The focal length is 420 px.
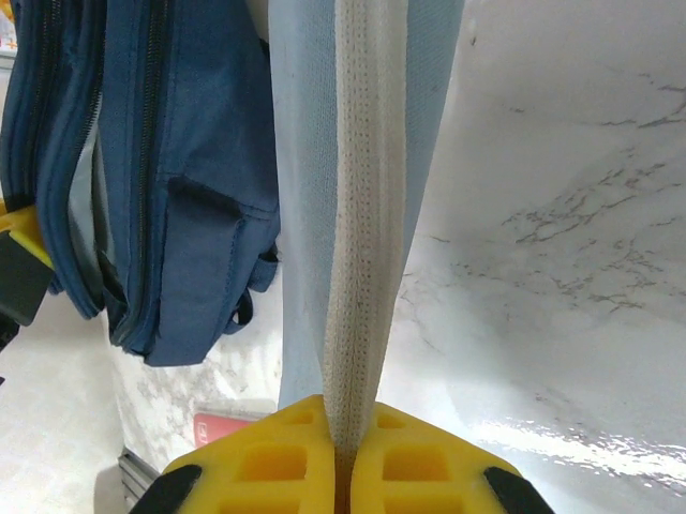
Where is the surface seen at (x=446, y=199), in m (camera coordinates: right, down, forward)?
(0.040, -0.024, 0.164)

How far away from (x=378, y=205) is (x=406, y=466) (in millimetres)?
45

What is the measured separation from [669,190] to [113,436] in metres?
0.88

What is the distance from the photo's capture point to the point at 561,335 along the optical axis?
13.7cm

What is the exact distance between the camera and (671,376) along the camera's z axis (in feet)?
0.38

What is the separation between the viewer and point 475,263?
158 mm

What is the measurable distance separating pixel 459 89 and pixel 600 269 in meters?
0.08

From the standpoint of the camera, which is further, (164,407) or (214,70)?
(164,407)

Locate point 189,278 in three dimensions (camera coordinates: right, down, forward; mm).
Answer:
(-85, 10, 233)

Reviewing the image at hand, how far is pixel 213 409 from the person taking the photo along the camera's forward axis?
0.38m

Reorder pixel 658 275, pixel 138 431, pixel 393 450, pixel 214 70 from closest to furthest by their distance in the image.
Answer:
pixel 393 450 → pixel 658 275 → pixel 214 70 → pixel 138 431

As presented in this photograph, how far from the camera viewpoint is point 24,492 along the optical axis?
0.67m

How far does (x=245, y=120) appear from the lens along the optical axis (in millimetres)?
203

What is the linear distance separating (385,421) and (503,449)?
103mm

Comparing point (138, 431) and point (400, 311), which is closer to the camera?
point (400, 311)

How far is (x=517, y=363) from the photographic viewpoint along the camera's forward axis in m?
0.15

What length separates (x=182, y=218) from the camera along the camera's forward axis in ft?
0.69
